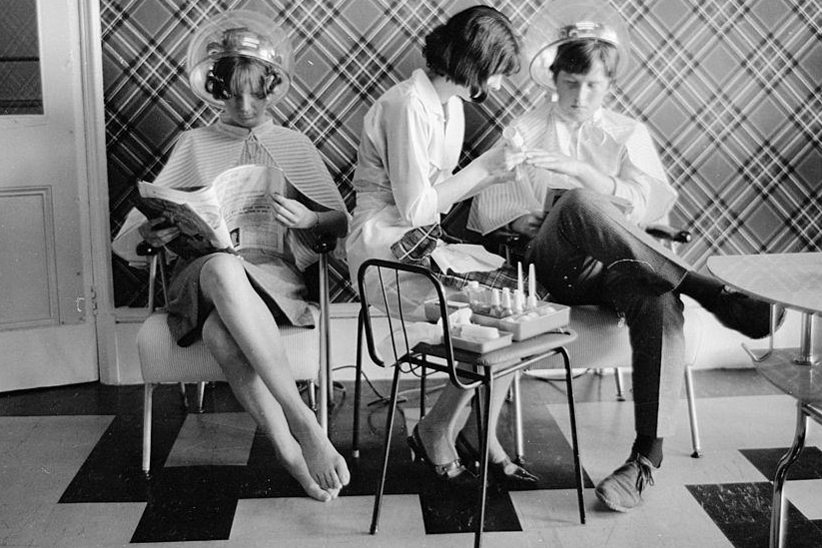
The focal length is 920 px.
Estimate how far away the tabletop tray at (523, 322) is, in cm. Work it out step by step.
Edges: (474, 323), (570, 309)
Real size ≈ 21.7 cm
Apparent size = sqrt((570 - 474)^2 + (323 - 309)^2) = 97 px
Depth = focal length * real size / apparent size = 920 * 21.7 / 97 = 205.8 cm
